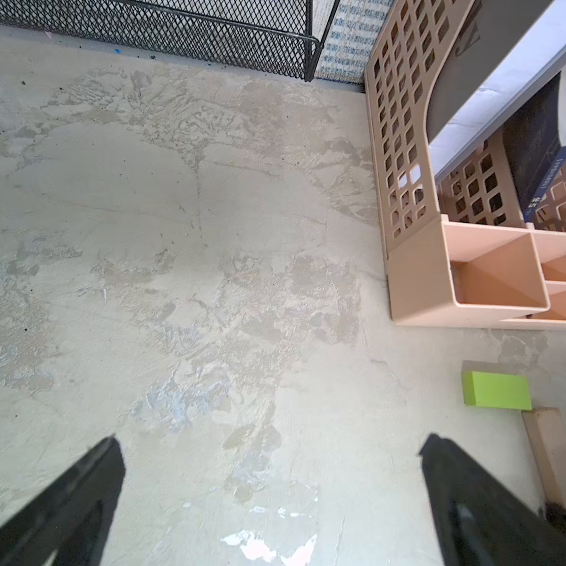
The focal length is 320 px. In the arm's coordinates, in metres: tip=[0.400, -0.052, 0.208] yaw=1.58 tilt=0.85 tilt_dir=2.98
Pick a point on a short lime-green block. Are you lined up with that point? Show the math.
Short lime-green block: at (491, 390)
Spot straight below the gripper: (242, 424)
Error right in the picture ~ 0.231 m
Error up in the picture ~ 0.026 m
Picture right, in the arm's axes = (cos(yaw), sin(yaw)) = (cos(1.58), sin(1.58)) = (-0.009, 1.000)
Picture up, in the arm's axes = (-sin(yaw), cos(yaw)) = (-1.000, -0.009)
Move = error right * picture right + error up * picture up = 0.231 * (-0.009, 1.000) + 0.026 * (-1.000, -0.009) = (-0.028, 0.231) m
New position = tip + move = (0.400, -0.052) + (-0.028, 0.231) = (0.372, 0.179) m
Length of the move = sqrt((-0.028)**2 + 0.231**2) = 0.233 m
Lined up (within 0.02 m)? 0.233 >= 0.02, so no
